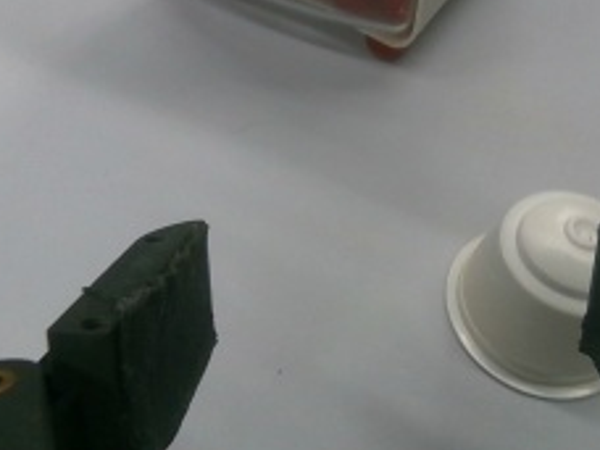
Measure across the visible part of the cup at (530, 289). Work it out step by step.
Actual span ≈ 5.0 cm
Edge pixels: (518, 390), (542, 194)
Span in pixels = √((542 - 518)² + (390 - 194)²) = 197 px
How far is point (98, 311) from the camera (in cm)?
6.8
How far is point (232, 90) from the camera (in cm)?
21.0
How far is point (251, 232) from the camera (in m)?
0.172
